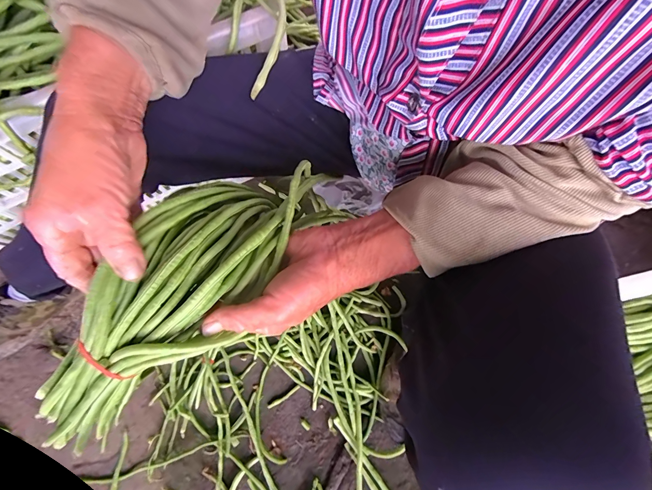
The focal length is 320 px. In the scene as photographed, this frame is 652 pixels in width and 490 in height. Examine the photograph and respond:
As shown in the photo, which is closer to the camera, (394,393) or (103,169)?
(103,169)

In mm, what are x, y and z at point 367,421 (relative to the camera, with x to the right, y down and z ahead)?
(67, 284, 509)

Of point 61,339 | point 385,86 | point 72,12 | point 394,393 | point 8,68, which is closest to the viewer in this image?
point 72,12

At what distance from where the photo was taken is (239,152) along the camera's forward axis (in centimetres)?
35.4

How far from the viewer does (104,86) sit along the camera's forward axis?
0.654 ft

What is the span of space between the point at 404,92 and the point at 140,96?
0.199 metres

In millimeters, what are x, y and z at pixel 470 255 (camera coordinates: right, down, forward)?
(102, 8, 224)

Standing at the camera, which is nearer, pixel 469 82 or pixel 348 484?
pixel 469 82

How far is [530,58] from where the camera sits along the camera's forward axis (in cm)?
17.4

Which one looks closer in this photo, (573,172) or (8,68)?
(573,172)

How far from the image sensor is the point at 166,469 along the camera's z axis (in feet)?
1.624

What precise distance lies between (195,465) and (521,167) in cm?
60.0

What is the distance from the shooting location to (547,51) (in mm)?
164

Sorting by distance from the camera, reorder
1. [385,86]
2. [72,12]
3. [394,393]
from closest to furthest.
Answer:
[72,12]
[385,86]
[394,393]

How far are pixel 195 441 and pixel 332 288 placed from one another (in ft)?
1.497

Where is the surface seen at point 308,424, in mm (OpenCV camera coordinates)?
(-28, 292, 514)

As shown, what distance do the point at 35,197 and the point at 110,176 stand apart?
0.046m

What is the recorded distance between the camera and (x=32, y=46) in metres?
0.330

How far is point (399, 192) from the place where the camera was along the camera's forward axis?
273 millimetres

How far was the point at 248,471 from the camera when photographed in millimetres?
487

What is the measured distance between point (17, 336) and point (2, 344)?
0.86 inches

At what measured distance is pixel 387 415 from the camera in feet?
1.558

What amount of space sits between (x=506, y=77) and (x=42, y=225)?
0.296m
